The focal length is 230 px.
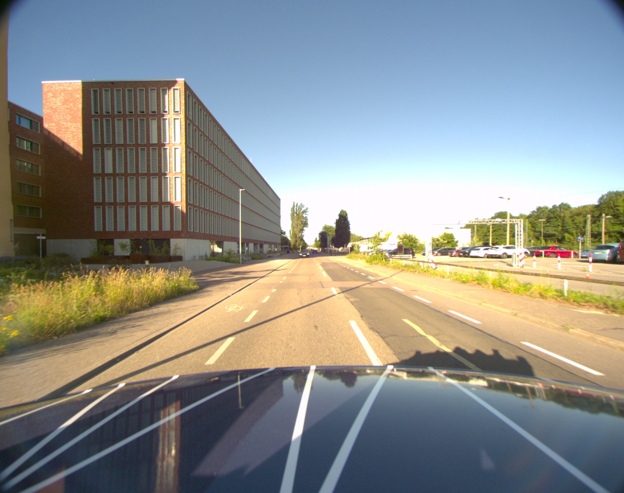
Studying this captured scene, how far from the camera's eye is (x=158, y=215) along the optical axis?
26814 millimetres

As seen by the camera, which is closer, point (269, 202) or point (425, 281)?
point (425, 281)

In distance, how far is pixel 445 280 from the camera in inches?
476

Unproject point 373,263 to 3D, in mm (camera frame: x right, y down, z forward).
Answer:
(6723, 1813, 24773)

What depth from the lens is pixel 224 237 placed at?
37.4 m

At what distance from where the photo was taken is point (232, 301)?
8171 millimetres

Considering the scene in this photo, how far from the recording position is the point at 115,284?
19.9ft

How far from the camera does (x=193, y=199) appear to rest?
28.3 m

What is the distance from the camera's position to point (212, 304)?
7516 millimetres

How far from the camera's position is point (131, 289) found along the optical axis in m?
6.89

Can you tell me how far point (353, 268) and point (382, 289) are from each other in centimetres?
1194

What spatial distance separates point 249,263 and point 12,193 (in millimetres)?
20714

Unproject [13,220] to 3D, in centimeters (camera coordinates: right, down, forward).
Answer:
(-2550, -217, 1980)

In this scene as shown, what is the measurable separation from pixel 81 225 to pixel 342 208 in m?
61.8

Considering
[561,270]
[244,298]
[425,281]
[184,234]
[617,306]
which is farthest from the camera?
[184,234]

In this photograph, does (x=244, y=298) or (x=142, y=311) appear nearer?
(x=142, y=311)

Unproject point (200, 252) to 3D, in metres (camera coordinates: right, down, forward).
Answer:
(-14.49, 0.76, 29.87)

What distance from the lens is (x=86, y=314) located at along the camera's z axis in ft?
16.0

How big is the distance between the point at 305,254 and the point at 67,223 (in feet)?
109

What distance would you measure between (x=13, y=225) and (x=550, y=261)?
48083mm

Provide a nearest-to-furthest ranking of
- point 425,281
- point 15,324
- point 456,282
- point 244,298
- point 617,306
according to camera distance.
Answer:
point 15,324
point 617,306
point 244,298
point 456,282
point 425,281

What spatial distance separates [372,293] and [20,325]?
8791 mm

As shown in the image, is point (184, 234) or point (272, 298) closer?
point (272, 298)
